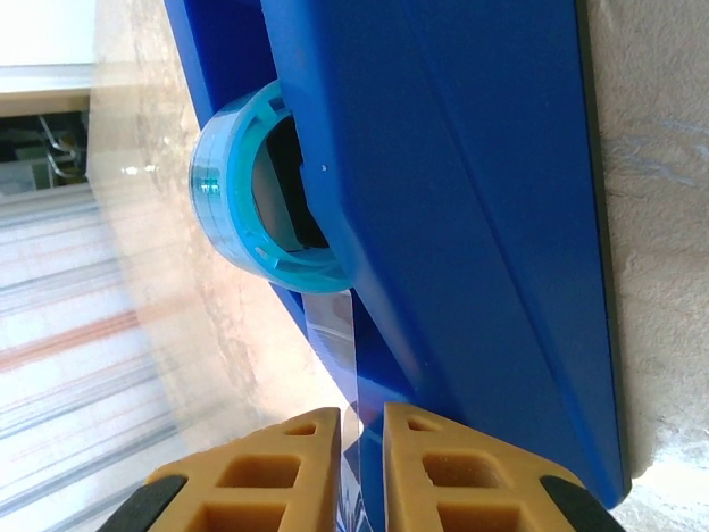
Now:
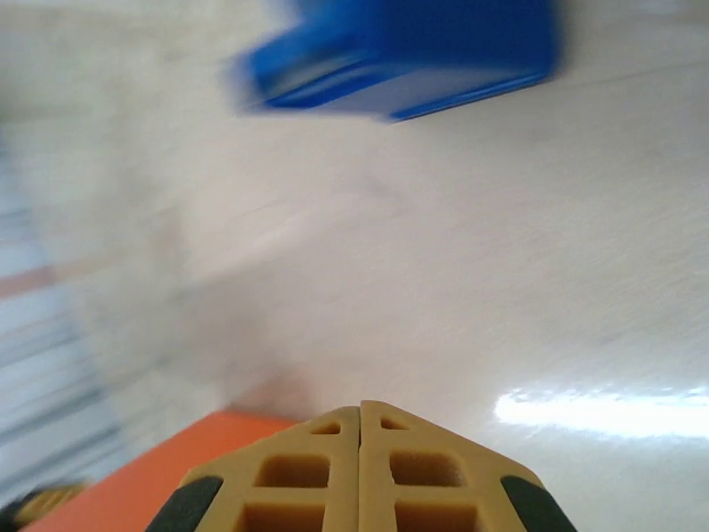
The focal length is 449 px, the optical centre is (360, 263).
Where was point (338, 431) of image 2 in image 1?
on the gripper
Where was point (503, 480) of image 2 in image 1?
on the gripper
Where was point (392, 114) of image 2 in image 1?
hidden
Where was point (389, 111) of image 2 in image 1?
hidden
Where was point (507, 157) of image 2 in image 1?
hidden
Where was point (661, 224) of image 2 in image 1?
out of view
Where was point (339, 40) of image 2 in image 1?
moved
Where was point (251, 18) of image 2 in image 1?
hidden
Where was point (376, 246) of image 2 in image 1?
hidden
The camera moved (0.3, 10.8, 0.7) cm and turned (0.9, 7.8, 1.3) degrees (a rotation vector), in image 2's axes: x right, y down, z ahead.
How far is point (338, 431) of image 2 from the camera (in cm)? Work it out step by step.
Match in image 1: it moves with the camera, so can't triangulate
Depth by eye ≈ 7.9 cm
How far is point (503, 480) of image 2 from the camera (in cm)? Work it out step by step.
Match in image 1: it moves with the camera, so can't triangulate
Depth by eye ≈ 6.3 cm
